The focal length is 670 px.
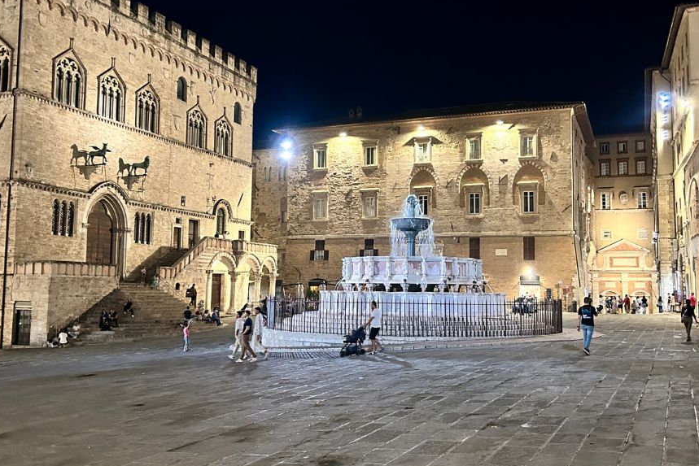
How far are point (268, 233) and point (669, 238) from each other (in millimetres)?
29272

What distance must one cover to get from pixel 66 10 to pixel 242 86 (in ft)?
48.9

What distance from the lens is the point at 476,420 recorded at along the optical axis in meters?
7.96

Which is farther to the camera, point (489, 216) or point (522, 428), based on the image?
point (489, 216)

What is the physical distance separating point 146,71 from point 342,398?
96.5ft

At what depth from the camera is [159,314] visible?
30583 millimetres

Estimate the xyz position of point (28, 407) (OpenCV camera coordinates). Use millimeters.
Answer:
(-4603, 2507, 9732)

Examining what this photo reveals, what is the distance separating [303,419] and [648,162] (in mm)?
67622

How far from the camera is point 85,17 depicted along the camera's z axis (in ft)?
102

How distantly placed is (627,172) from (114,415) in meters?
67.8

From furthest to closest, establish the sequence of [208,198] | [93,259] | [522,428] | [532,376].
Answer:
[208,198]
[93,259]
[532,376]
[522,428]

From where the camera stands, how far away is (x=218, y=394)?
10.5 metres

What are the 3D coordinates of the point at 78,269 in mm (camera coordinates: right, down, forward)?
(-11188, 1500, 27807)

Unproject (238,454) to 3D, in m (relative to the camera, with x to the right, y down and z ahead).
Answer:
(-1.07, 2.13, 6.54)

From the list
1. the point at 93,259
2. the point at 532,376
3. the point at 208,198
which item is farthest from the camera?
the point at 208,198

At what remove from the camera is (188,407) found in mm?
9379

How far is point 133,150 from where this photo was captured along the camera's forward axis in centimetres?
3381

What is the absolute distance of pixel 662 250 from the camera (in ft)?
161

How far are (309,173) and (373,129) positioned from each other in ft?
18.2

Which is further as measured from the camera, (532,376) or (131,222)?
(131,222)

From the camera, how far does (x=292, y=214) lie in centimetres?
4798

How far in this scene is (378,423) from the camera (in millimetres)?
7900

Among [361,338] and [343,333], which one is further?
[343,333]
